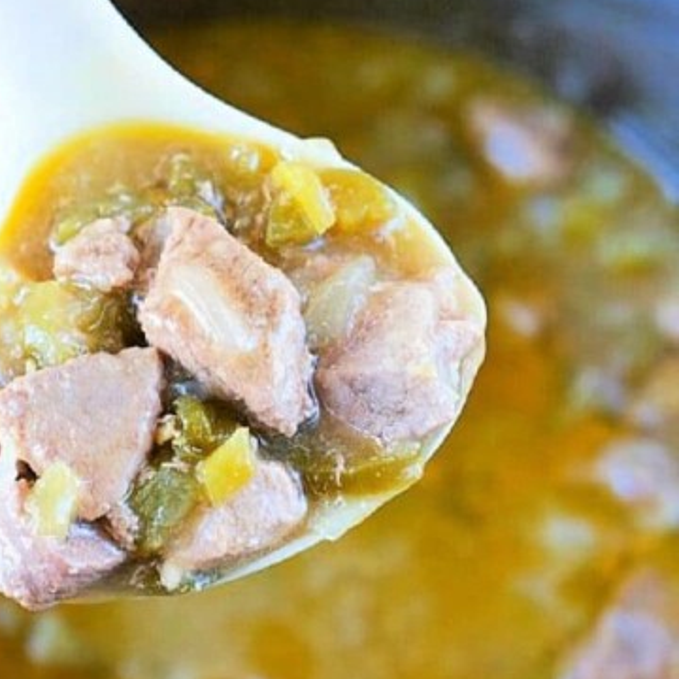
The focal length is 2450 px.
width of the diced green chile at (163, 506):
0.8 cm
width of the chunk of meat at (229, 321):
1.7 cm
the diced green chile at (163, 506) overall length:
1.2 cm
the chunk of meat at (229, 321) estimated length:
3.1 cm
